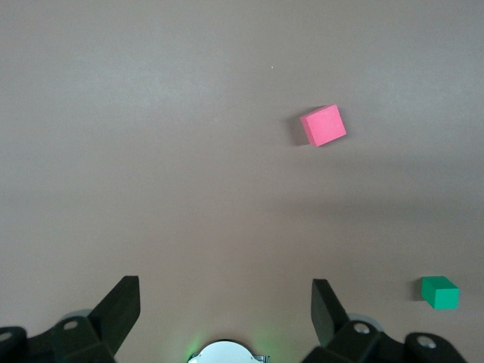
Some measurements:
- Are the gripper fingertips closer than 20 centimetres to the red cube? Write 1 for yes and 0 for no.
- 0
